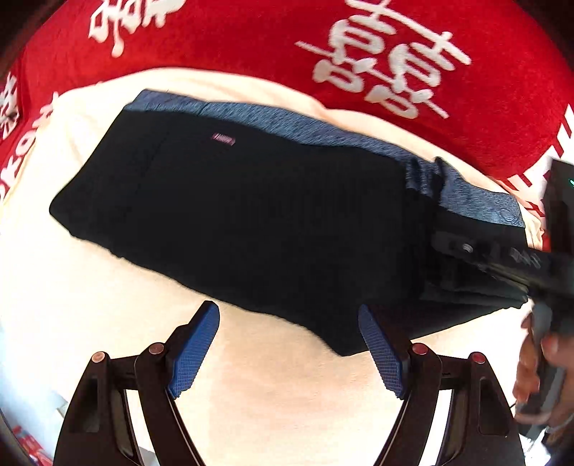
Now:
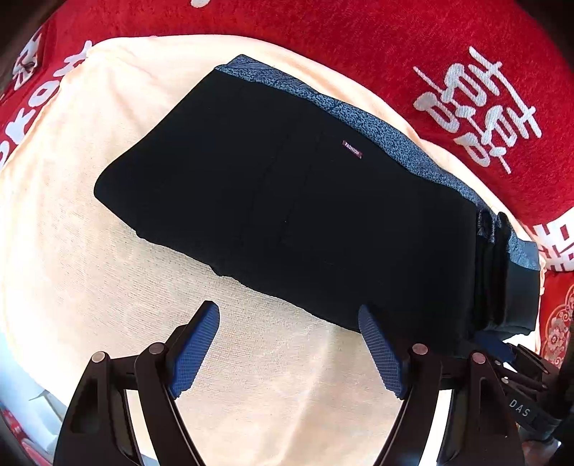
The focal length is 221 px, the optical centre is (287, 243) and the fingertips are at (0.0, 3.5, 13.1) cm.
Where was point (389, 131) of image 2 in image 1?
[262, 111]
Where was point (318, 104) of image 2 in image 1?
[187, 111]
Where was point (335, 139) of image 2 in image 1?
[204, 136]
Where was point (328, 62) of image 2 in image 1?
[220, 67]
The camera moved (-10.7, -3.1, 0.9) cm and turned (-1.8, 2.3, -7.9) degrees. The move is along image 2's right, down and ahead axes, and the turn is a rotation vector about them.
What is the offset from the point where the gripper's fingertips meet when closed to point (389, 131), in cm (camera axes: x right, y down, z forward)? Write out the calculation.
Same point in image 1: (262, 111)
Lens distortion: too large to triangulate
Depth by eye ≈ 17.1 cm
Right of the camera ≈ 9.4 cm
Down from the camera ≈ -10.5 cm
From the fingertips = (right, down, depth) - fingertips = (9.4, -10.5, 17.1) - (0.0, 3.5, 13.1) = (9.4, -14.0, 4.0) cm
Between the fingers? no
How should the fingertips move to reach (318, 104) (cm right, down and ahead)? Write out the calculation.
Same point in image 1: (187, 111)
Lens distortion: too large to triangulate
Depth by eye ≈ 15.4 cm
Right of the camera ≈ 2.5 cm
Down from the camera ≈ -11.4 cm
From the fingertips = (right, down, depth) - fingertips = (2.5, -11.4, 15.4) - (0.0, 3.5, 13.1) = (2.5, -14.9, 2.3) cm
Between the fingers? no
